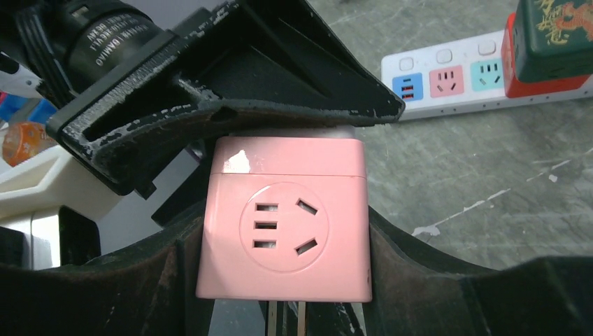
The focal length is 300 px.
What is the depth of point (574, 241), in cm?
28.3
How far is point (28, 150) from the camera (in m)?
0.579
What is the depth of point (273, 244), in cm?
10.4
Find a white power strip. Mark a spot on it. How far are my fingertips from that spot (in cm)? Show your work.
Where the fingertips would meet: pixel (290, 204), depth ≈ 14.9 cm
White power strip: pixel (408, 66), depth ≈ 36.2 cm
Ahead = object depth - fingertip depth = 36.2 - 14.9 = 21.3 cm
Right of the fingertips ≈ 13.4 cm
Down from the fingertips ≈ -13.9 cm
Total distance = sqrt(ahead^2 + right^2 + down^2) = sqrt(21.3^2 + 13.4^2 + (-13.9)^2) = 28.7 cm
